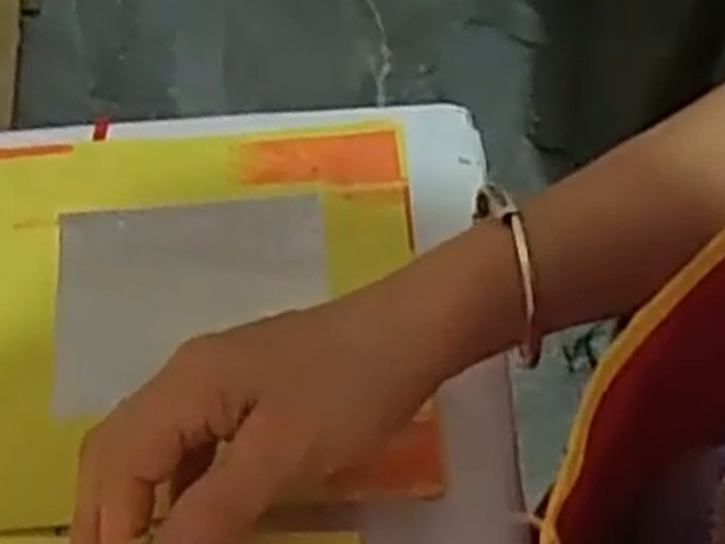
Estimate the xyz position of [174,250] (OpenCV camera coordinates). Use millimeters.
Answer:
(-75, -9, 459)

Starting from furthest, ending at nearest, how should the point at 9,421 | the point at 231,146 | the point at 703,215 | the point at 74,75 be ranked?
1. the point at 74,75
2. the point at 231,146
3. the point at 9,421
4. the point at 703,215

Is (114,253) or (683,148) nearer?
(683,148)

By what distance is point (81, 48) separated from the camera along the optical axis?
162.5 centimetres

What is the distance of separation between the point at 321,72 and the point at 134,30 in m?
0.275

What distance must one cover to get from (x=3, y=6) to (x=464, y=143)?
1.209 metres

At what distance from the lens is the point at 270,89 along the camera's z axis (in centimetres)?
166.0

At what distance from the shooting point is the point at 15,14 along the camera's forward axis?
1.548 metres

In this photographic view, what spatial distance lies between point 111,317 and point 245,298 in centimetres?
5.3

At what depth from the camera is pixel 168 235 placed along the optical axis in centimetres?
46.1

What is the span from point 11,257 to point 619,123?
0.787 metres

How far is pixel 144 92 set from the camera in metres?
1.618

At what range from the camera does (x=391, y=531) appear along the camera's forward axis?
43.4 centimetres

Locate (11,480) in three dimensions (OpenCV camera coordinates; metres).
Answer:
(-0.130, 0.077, 0.422)

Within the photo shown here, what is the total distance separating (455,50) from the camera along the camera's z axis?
5.258ft

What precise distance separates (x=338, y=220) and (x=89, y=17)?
4.223ft

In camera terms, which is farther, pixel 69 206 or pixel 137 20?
pixel 137 20

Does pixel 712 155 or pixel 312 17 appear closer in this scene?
pixel 712 155

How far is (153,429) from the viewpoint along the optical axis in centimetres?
33.5

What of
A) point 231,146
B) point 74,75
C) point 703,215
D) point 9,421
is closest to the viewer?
point 703,215

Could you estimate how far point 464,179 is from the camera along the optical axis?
0.479 metres

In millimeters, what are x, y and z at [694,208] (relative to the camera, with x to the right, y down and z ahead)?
(96, -19, 341)

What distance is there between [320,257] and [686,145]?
0.530 ft
